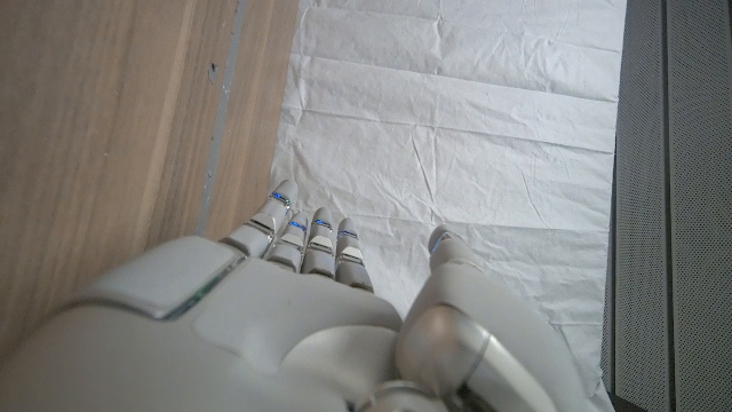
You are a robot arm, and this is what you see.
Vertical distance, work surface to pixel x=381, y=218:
0.234 m
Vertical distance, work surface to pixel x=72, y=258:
0.000 m
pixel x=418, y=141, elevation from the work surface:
0.301 m
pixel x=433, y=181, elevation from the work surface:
0.341 m
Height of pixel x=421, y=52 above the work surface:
0.282 m
